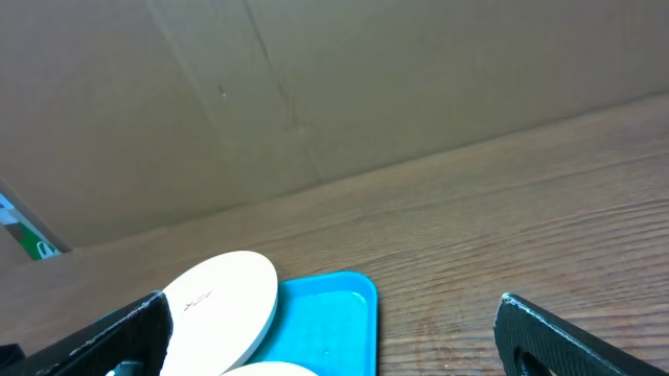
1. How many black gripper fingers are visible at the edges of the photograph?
Two black gripper fingers are visible.
2. With 30 centimetres more along my pointing direction, would I still be short of the white plate @ (221, 307)?
no
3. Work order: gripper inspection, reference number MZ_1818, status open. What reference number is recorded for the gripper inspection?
The recorded reference number is MZ_1818.
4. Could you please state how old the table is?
Its age cannot be determined.
5. In the image, to point at the tray @ (335, 314), up or down for the end effector?
down
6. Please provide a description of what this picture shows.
The picture shows a blue tray and white, rounded, plate-like objects on a wood-grained surface in front of a plain brownish-grey panel, with parts of a black gripper at the edges.
7. how far ahead of the gripper tips is the tray @ (335, 314) along its axis
I need it in centimeters.
approx. 18.9 centimetres
